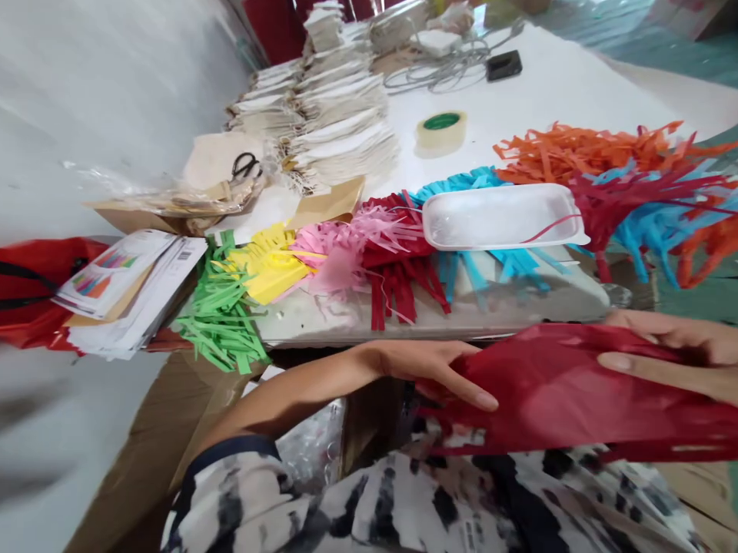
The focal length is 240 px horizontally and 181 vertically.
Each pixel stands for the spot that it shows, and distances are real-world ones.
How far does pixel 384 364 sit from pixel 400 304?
5.39 inches

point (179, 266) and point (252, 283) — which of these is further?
point (179, 266)

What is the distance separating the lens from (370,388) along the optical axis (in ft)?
1.62

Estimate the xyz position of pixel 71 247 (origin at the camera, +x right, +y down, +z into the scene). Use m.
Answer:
(-0.731, -0.094, 0.527)

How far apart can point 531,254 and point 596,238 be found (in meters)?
0.07

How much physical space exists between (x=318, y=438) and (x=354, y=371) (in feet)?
2.17

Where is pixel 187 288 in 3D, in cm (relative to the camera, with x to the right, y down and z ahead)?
(-45.9, 4.0, 56.7)

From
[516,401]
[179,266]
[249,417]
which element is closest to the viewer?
[516,401]

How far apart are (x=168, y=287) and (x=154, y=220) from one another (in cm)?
22.6

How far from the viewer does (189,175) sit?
74.8 centimetres

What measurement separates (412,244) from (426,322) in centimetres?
17.0

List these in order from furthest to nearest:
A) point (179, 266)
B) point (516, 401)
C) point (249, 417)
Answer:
point (179, 266), point (249, 417), point (516, 401)

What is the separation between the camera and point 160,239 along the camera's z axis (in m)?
0.53

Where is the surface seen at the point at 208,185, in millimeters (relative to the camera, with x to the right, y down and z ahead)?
(-530, -396, 749)

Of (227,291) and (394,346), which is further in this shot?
(227,291)

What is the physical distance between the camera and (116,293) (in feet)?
1.55

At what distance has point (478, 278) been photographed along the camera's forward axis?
397mm

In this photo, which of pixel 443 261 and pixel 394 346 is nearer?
pixel 394 346

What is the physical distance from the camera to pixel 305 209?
594 mm

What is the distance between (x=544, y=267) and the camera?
0.38 m

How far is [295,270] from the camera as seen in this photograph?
1.457 feet

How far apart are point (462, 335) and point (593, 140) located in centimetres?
46.8

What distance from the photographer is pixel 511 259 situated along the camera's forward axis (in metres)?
0.39
